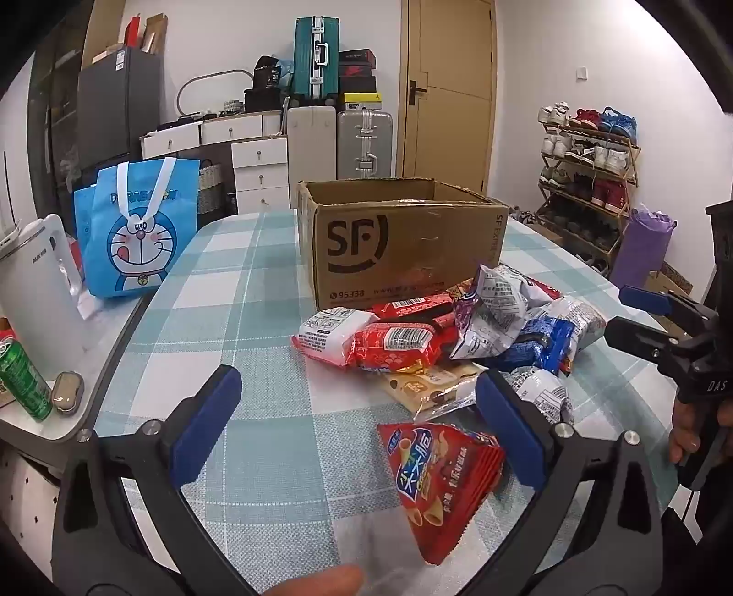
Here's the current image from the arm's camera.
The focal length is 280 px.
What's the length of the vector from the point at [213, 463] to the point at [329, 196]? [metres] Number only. 0.320
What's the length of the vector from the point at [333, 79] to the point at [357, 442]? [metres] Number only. 1.837
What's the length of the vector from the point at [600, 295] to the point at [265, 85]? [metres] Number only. 1.812
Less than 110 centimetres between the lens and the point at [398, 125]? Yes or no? No.
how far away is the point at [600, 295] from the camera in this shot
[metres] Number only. 0.313
